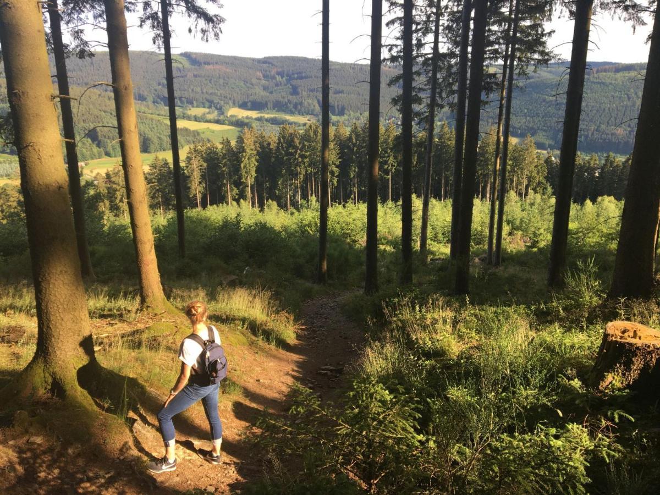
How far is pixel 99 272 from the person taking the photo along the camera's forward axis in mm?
13906

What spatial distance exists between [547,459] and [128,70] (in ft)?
28.1

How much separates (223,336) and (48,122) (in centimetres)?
486

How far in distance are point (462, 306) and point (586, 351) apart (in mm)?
3840

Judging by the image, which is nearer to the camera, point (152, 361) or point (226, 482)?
point (226, 482)

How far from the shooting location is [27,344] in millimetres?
5520

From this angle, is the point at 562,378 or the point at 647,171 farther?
the point at 647,171

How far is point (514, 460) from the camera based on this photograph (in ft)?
9.32

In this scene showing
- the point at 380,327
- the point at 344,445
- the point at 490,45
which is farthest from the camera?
the point at 490,45

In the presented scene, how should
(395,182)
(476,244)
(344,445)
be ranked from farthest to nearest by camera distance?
(395,182) → (476,244) → (344,445)

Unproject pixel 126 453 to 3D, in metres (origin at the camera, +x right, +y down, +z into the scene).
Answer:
(-2.06, 2.09, 3.65)

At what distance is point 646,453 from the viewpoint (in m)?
2.96

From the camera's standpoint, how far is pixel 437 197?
218 ft

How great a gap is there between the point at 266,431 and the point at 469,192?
25.6 feet

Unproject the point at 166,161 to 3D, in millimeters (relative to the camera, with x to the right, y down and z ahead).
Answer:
(-25420, -13287, 56000)

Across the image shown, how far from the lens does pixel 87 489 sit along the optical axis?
124 inches

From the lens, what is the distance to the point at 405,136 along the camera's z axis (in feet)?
38.5

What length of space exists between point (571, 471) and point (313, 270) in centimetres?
1474

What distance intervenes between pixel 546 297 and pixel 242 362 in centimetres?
707

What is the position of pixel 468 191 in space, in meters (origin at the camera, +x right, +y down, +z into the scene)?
(3.58, -1.45, 9.29)

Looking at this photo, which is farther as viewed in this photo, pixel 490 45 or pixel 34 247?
pixel 490 45

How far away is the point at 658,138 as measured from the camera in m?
6.28

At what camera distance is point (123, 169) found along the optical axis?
699 centimetres
